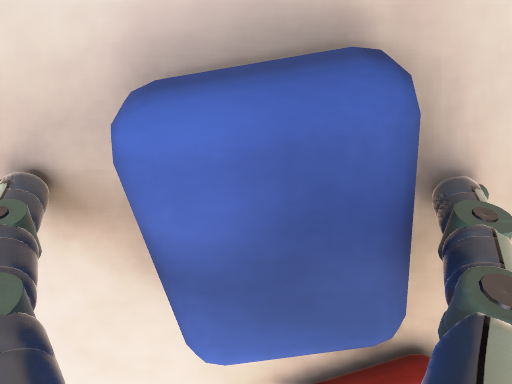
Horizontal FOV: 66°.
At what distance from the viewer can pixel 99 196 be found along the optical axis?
9.5cm

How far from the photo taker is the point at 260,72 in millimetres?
65

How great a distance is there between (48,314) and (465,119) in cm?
12.3

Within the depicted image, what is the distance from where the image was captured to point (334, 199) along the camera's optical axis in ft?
0.222

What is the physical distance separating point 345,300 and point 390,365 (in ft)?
0.208

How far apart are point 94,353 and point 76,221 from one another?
2.09 inches

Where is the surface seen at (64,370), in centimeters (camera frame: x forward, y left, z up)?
(13.1, 6.3, -5.9)

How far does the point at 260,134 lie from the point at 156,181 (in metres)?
0.019

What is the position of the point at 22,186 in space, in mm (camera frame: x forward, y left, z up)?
(82, 48, 1)

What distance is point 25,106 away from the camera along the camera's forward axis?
8.2 centimetres

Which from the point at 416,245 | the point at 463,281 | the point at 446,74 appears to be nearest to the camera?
the point at 463,281

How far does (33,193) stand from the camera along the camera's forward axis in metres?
0.083

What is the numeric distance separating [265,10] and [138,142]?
0.035 metres

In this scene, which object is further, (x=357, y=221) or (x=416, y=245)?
(x=416, y=245)

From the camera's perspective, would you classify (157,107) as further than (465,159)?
No

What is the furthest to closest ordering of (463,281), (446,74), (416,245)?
(416,245) > (446,74) > (463,281)

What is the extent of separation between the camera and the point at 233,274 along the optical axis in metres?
0.076

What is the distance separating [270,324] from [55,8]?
7.5 cm

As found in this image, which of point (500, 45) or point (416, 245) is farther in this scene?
point (416, 245)

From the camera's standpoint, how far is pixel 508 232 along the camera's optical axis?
0.074 meters

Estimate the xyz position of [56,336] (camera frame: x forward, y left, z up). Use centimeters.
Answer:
(12.2, 6.1, -4.4)

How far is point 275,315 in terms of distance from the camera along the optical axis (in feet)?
0.273

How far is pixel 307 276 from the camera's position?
0.077m
